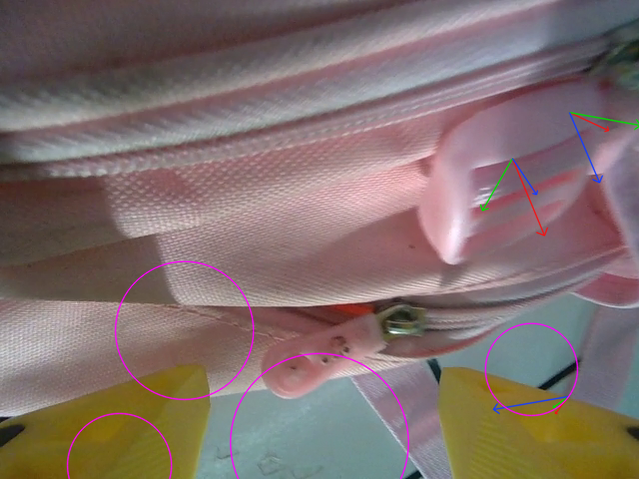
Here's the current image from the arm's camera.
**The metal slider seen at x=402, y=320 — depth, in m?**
0.100 m

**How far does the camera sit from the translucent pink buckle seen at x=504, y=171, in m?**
0.069 m

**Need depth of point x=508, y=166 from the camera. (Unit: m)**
0.069 m

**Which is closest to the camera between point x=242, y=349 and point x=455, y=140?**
Point x=455, y=140

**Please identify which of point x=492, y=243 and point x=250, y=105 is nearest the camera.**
Point x=250, y=105

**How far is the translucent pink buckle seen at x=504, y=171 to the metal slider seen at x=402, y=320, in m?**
0.047 m

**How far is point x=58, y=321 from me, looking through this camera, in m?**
0.088 m

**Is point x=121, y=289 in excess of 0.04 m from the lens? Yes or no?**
Yes

